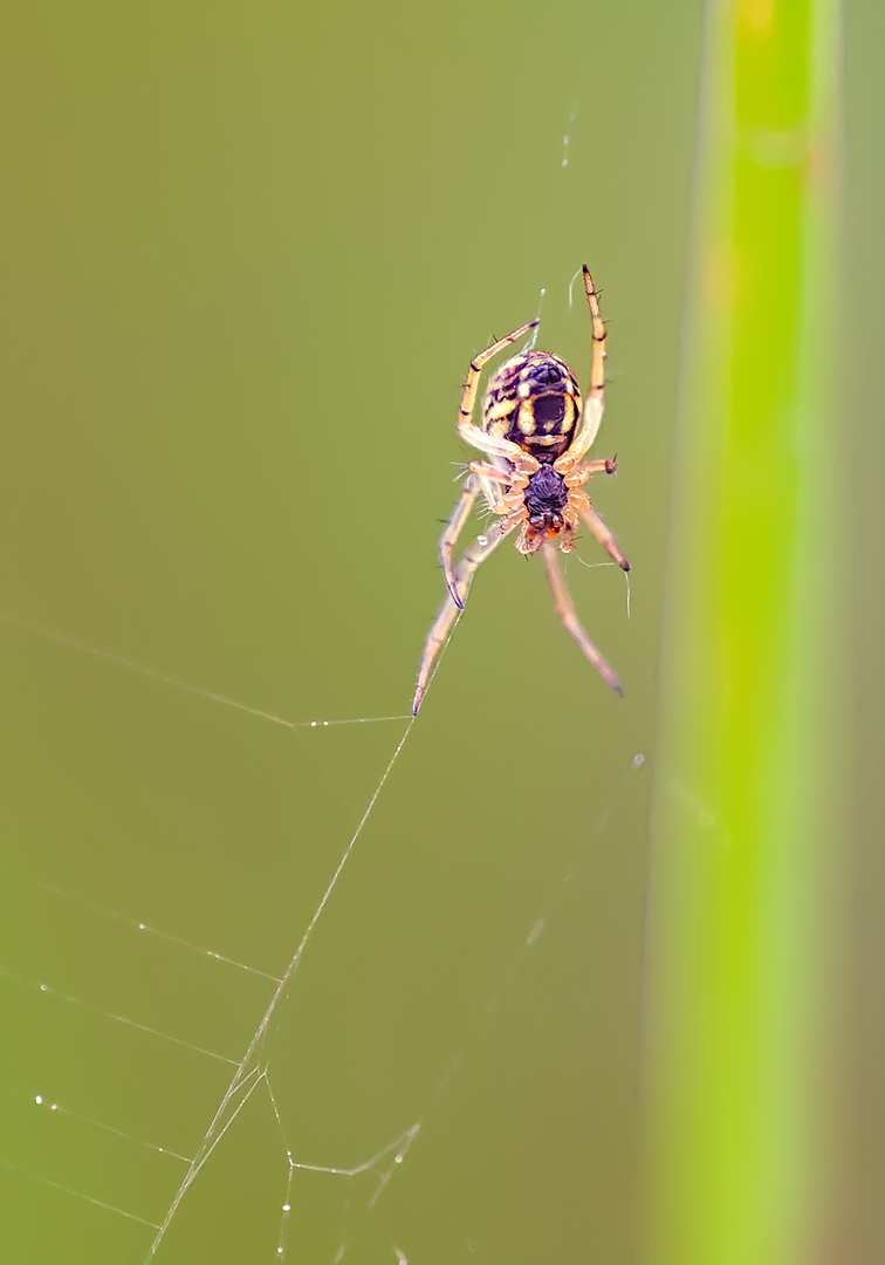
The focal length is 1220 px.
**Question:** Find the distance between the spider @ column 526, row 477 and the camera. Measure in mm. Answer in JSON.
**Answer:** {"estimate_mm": 51}

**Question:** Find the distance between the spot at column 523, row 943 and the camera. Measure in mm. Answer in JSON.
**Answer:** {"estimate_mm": 51}

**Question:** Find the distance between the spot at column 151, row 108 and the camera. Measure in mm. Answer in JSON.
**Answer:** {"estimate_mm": 48}

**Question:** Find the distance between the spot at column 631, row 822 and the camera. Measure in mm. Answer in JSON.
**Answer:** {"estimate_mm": 52}

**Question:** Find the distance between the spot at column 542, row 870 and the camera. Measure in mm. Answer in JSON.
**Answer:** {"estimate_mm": 51}

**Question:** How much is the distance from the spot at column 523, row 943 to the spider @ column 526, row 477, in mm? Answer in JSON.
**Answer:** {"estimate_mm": 20}

